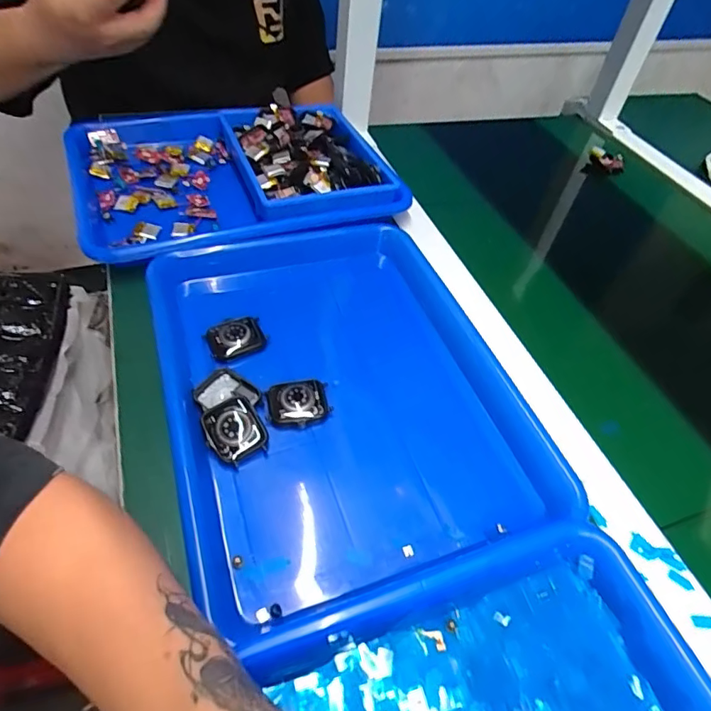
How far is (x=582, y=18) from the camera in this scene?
1.392 meters

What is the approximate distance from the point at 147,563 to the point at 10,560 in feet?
0.230

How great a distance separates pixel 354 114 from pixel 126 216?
347 millimetres

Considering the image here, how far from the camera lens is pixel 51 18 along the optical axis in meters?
0.480

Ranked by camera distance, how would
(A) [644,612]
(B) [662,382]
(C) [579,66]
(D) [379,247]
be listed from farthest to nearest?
(B) [662,382] → (C) [579,66] → (D) [379,247] → (A) [644,612]

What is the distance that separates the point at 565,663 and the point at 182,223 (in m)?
0.466

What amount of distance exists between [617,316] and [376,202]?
1353mm

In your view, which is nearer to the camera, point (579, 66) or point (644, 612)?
point (644, 612)

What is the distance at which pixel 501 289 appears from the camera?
1.008 meters

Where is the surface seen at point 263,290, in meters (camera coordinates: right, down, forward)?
(-0.090, -0.064, 0.474)

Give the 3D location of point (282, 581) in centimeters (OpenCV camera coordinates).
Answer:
(-4.4, 13.6, 28.9)

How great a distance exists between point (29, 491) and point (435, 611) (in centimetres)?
23.5

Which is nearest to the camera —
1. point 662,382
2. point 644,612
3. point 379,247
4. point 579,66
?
point 644,612

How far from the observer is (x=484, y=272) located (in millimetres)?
977

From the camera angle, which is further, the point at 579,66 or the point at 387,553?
the point at 579,66

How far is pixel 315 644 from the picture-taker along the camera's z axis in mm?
251

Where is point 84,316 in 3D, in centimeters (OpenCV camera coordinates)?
(-34.9, -5.1, 62.0)

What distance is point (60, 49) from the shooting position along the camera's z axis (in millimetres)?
494

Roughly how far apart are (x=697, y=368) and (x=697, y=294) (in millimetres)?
224

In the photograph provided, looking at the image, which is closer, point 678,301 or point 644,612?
point 644,612

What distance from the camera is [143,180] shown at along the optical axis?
515 millimetres

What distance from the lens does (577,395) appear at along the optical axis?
1.188 m

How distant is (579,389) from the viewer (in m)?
1.180
